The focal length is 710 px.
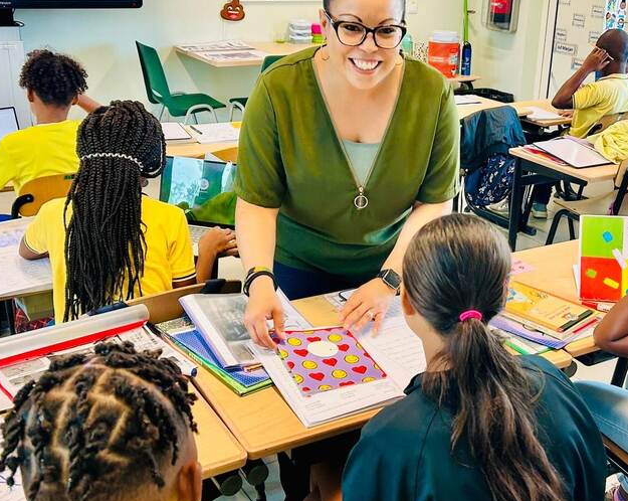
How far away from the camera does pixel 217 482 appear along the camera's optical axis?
1410mm

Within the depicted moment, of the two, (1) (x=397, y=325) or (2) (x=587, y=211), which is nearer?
(1) (x=397, y=325)

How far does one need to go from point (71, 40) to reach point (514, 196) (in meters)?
3.39

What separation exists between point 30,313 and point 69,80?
1.03 meters

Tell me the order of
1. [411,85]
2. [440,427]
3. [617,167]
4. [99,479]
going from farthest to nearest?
[617,167] → [411,85] → [440,427] → [99,479]

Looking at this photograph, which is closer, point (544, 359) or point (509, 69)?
point (544, 359)

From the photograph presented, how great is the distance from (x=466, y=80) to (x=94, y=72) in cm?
307

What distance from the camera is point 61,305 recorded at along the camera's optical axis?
1.83 m

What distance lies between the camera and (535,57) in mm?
6293

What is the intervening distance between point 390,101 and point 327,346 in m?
0.59

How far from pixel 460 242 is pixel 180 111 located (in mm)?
4203

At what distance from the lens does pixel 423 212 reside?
176cm

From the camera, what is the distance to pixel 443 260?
1.14 metres

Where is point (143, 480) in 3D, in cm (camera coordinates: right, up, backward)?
(-20, -27, -83)

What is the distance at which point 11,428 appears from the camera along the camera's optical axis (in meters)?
0.85

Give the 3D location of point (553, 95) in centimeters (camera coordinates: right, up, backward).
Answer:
(209, 136, -627)

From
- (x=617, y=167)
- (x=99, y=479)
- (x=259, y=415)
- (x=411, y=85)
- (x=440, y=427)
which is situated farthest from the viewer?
(x=617, y=167)

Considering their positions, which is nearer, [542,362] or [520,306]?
[542,362]

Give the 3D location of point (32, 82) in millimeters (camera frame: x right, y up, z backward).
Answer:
(-1124, 668, -2769)

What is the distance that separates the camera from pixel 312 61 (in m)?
1.67

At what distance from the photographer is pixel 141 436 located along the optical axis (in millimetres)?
832

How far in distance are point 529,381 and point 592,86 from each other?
325cm

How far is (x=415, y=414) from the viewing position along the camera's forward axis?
1.11m
